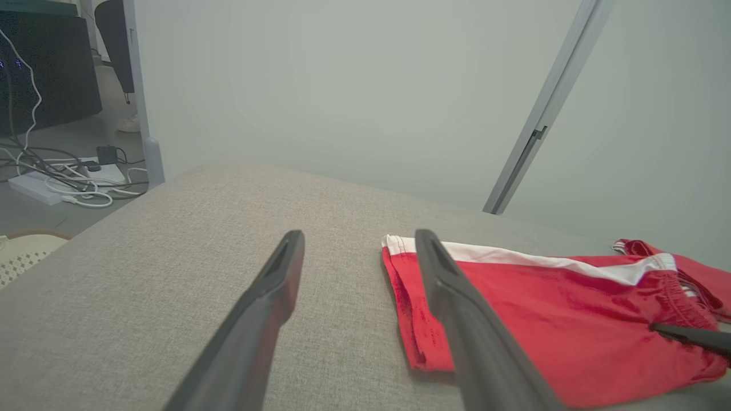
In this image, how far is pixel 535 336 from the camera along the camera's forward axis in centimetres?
25.0

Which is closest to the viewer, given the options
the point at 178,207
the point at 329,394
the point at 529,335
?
the point at 329,394

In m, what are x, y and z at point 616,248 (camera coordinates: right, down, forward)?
(0.447, 0.052, 0.484)

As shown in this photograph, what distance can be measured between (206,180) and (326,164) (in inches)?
15.47

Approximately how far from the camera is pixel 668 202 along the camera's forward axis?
760 mm

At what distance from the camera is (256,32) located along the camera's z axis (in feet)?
2.02

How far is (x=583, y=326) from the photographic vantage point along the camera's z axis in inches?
10.50

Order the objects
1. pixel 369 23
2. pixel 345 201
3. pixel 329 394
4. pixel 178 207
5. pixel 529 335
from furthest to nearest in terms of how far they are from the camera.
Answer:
1. pixel 369 23
2. pixel 345 201
3. pixel 178 207
4. pixel 529 335
5. pixel 329 394

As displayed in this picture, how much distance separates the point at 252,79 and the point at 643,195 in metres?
1.09

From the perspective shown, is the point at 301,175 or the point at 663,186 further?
the point at 663,186

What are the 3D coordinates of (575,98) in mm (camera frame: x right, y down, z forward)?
(506, -291, 658)

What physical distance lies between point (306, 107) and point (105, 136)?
130.2 centimetres

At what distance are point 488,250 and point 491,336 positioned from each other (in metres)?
0.28

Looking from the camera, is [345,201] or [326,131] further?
[326,131]

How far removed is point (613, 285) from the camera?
0.948ft

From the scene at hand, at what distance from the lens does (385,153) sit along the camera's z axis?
73.7 cm

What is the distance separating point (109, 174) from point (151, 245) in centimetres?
105.3

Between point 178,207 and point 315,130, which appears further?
point 315,130

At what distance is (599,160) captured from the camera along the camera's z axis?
722mm

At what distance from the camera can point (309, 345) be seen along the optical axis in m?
0.21

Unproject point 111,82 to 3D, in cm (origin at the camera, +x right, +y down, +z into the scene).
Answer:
(-183.1, -98.5, 192.9)

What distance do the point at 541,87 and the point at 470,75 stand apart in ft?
0.57

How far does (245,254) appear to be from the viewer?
0.900 ft
